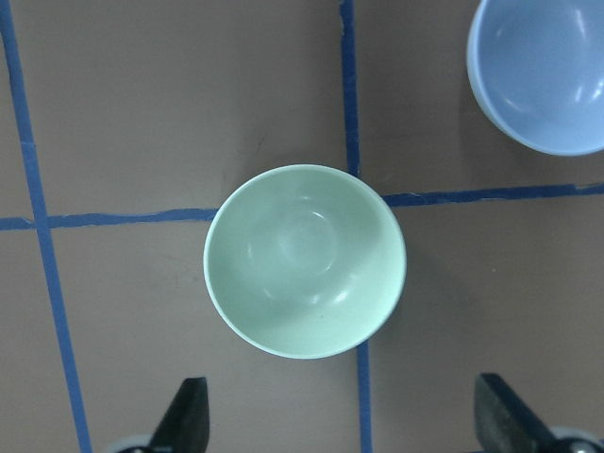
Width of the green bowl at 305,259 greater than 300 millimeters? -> No.
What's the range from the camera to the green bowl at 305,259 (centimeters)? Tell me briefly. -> The green bowl at 305,259 lies at roughly 34.4 centimeters from the camera.
